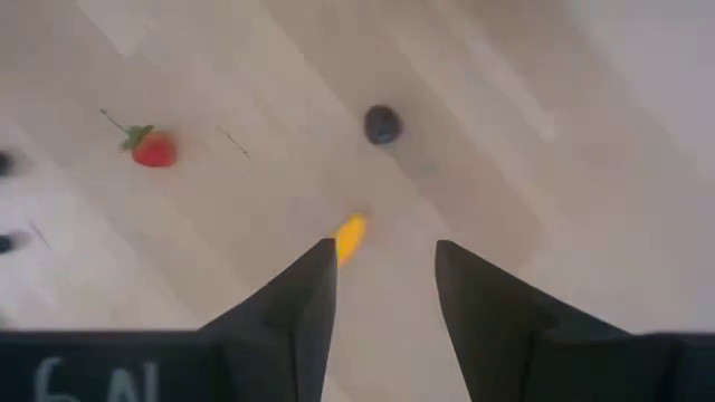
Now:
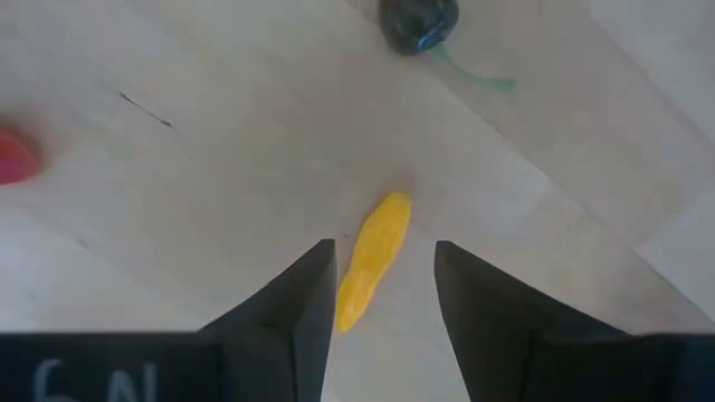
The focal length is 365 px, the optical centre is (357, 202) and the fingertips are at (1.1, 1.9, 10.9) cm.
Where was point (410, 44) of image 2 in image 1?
[376, 138]
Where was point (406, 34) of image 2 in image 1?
[376, 135]
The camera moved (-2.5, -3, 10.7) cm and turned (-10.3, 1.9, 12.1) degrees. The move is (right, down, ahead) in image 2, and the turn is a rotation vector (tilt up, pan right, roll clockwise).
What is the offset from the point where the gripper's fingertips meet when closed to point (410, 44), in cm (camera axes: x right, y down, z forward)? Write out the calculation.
In image 1: (376, 138)
Lens distortion: small
Without the rotation = (376, 138) rotated by (10.3, -1.9, -12.1) degrees = (343, 66)
Shift in x = 343 - 410 = -67 px
Pixels from centre = 343 - 357 = -14 px
Depth = (focal length · move right - pixels from centre · move ahead) / shift = (365 · (-2.5) - (-14) · 10.7) / (-67) = (-912.5 - (-149.8)) / (-67) = -762.7 / (-67) = 11.4 cm
Right of the camera = (x - centre x) · depth / focal length = (410 - 357) · 11.4 / 365 = 1.7 cm
Down from the camera = (y - centre y) · depth / focal length = (44 - 202) · 11.4 / 365 = -4.9 cm
Offset = (right, down, depth) - fingertips = (1.7, -4.9, 11.4) - (1.1, 1.9, 10.9) = (0.6, -6.8, 0.5) cm
Between the fingers? no
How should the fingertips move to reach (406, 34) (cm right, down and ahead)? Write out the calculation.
In image 1: (376, 135)
Lens distortion: small
Without the rotation = (376, 135) rotated by (10.3, -1.9, -12.1) degrees = (342, 63)
Shift in x = 342 - 406 = -64 px
Pixels from centre = 342 - 357 = -15 px
Depth = (focal length · move right - pixels from centre · move ahead) / shift = (365 · (-2.5) - (-15) · 10.7) / (-64) = (-912.5 - (-160.5)) / (-64) = -752 / (-64) = 11.8 cm
Right of the camera = (x - centre x) · depth / focal length = (406 - 357) · 11.8 / 365 = 1.6 cm
Down from the camera = (y - centre y) · depth / focal length = (34 - 202) · 11.8 / 365 = -5.4 cm
Offset = (right, down, depth) - fingertips = (1.6, -5.4, 11.8) - (1.1, 1.9, 10.9) = (0.5, -7.3, 0.9) cm
Between the fingers? no
